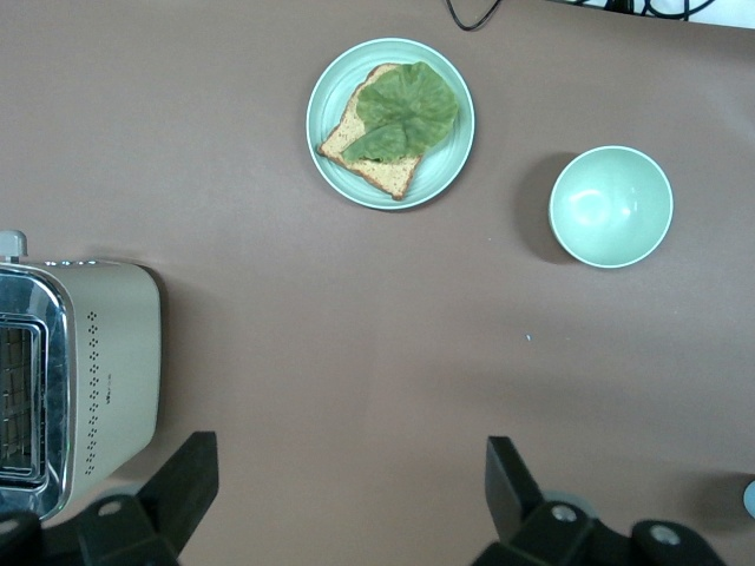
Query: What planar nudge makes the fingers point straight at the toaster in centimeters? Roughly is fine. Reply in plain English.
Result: The gripper is lined up with the toaster once it moves 28 centimeters left and 1 centimeter up.
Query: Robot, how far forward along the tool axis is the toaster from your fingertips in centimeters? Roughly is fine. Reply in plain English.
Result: The axial distance from the jaws to the toaster is 27 centimeters.
